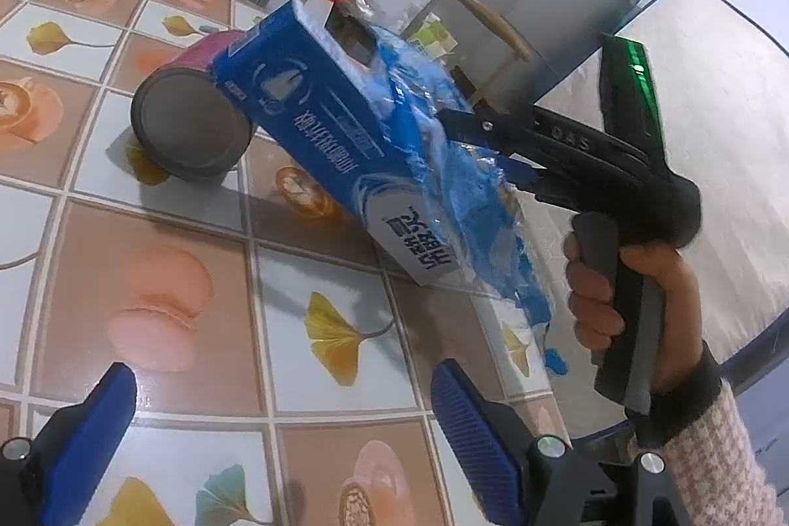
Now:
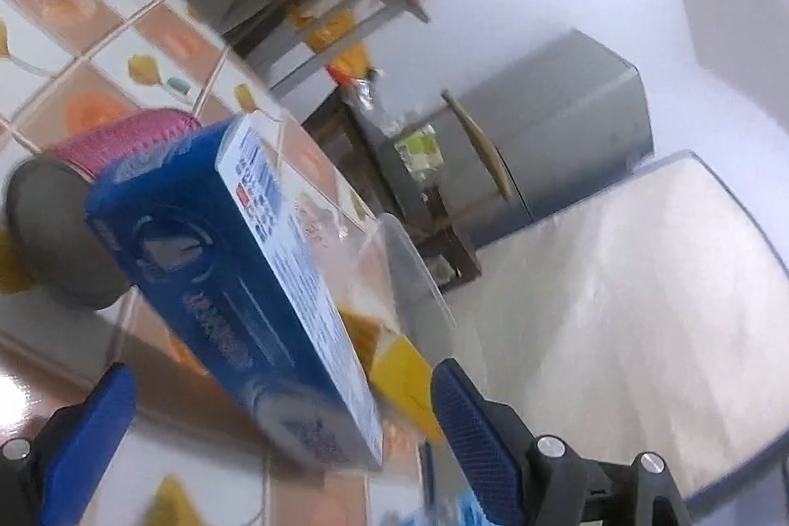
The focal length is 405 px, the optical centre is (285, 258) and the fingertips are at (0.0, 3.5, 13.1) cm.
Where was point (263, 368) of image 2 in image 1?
[362, 166]
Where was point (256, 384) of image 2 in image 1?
[361, 185]
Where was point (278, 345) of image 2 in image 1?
[368, 140]
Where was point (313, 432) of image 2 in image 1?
[413, 228]
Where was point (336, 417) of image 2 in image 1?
[425, 204]
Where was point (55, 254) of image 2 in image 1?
[182, 143]
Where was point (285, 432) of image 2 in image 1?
[391, 234]
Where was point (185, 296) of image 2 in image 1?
[297, 118]
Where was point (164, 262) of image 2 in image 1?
[278, 95]
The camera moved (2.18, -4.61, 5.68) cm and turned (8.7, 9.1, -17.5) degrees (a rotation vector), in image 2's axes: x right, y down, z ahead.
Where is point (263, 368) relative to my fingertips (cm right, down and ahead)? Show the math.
In image 1: (362, 166)
Lens distortion: small
Corrected for the turn = (362, 166) rotated by (-8.7, -9.1, 17.5) degrees = (311, 246)
Disparity in y = 246 - 368 = -122 px
Pixels from centre = 246 - 258 = -12 px
Depth = (focal length * move down - pixels from centre * move ahead) / disparity = (405 * (-4.61) - (-12) * 5.68) / (-122) = (-1867.05 - (-68.16)) / (-122) = -1798.89 / (-122) = 14.7 cm
Right of the camera = (x - centre x) * depth / focal length = (263 - 285) * 14.7 / 405 = -0.8 cm
Down from the camera = (y - centre y) * depth / focal length = (368 - 258) * 14.7 / 405 = 4.0 cm
Offset = (right, down, depth) - fingertips = (-0.8, 4.0, 14.7) - (0.0, 3.5, 13.1) = (-0.8, 0.5, 1.6) cm
Would the fingertips close on that exact spot? no
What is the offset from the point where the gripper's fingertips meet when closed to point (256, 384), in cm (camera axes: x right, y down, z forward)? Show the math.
In image 1: (361, 185)
Lens distortion: small
Corrected for the turn = (361, 185) rotated by (-8.7, -9.1, 17.5) degrees = (305, 263)
Disparity in y = 263 - 384 = -121 px
Pixels from centre = 263 - 258 = 5 px
Depth = (focal length * move down - pixels from centre * move ahead) / disparity = (405 * (-4.61) - 5 * 5.68) / (-121) = (-1867.05 - 28.4) / (-121) = -1895.45 / (-121) = 15.7 cm
Right of the camera ~ -1.2 cm
Down from the camera ~ 5.1 cm
Offset = (right, down, depth) - fingertips = (-1.2, 5.1, 15.7) - (0.0, 3.5, 13.1) = (-1.2, 1.6, 2.6) cm
Would the fingertips close on that exact spot? no
